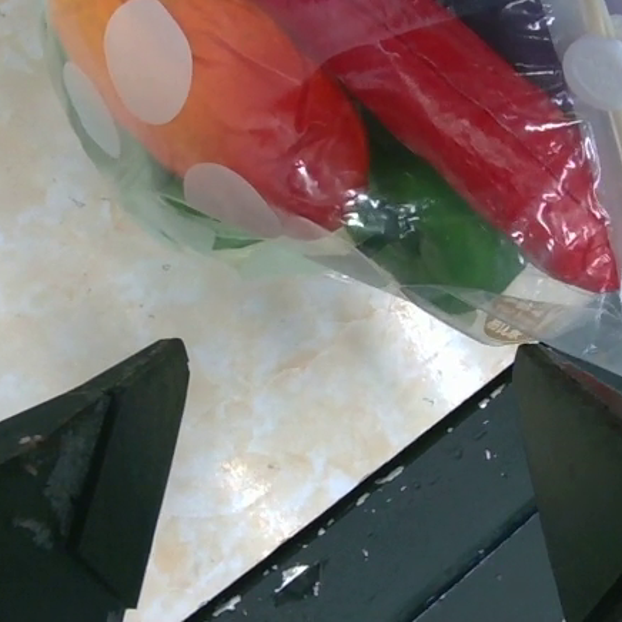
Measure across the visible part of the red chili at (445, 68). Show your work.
Actual size ≈ 2.6 cm
Edge pixels: (390, 128), (475, 36)
Size in the image = sqrt((475 - 390)^2 + (128 - 36)^2) = 125 px
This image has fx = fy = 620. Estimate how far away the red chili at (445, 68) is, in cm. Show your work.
Distance from the camera = focal length * actual size / size in the image = 620 * 2.6 / 125 = 12.9 cm
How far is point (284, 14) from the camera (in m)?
0.127
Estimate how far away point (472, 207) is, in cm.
13.5
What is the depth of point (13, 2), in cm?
26.5
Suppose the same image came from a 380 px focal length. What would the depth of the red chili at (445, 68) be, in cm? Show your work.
Distance from the camera = focal length * actual size / size in the image = 380 * 2.6 / 125 = 7.9 cm
